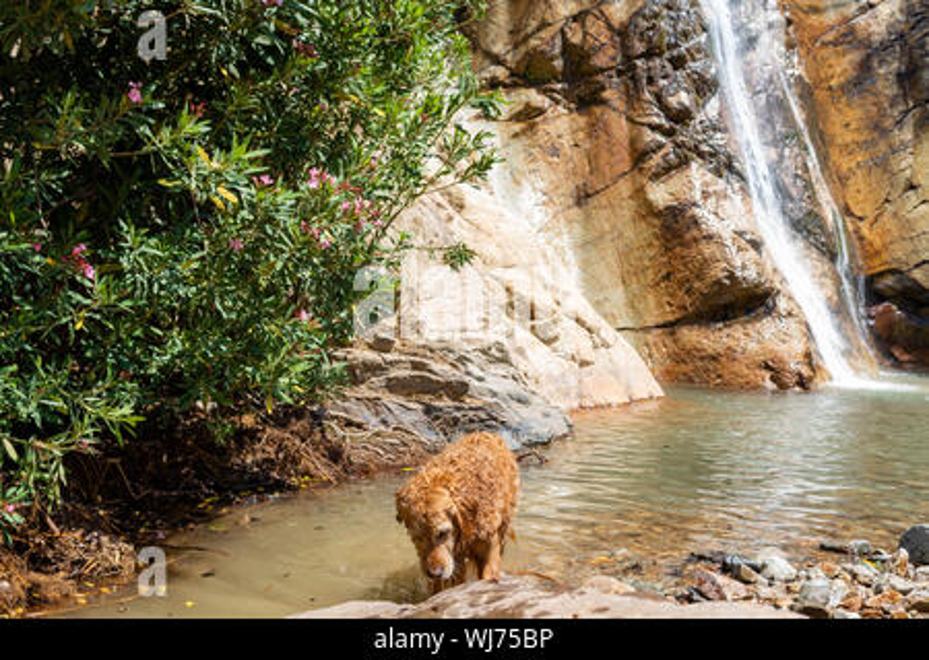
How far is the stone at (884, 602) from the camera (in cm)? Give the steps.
Edges: (865, 603), (904, 602)
Actual size ≈ 21.9 cm
Size in pixels = sqrt((904 - 865)^2 + (603 - 602)^2) = 39 px
Focal length ≈ 670 px
Distance = focal length * actual size / size in pixels = 670 * 21.9 / 39 = 376.2 cm
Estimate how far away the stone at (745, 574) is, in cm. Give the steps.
Edges: (734, 565), (759, 582)
Actual size ≈ 19.1 cm
Size in pixels = sqrt((759 - 734)^2 + (582 - 565)^2) = 30 px
Distance = focal length * actual size / size in pixels = 670 * 19.1 / 30 = 426.6 cm
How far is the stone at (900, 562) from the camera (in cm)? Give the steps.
Edges: (902, 548), (902, 577)
Actual size ≈ 19.2 cm
Size in pixels = 577 - 548 = 29 px
Distance = focal length * actual size / size in pixels = 670 * 19.2 / 29 = 443.6 cm
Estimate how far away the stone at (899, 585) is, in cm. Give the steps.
Edges: (886, 576), (914, 590)
Actual size ≈ 19.0 cm
Size in pixels = sqrt((914 - 886)^2 + (590 - 576)^2) = 31 px
Distance = focal length * actual size / size in pixels = 670 * 19.0 / 31 = 410.6 cm
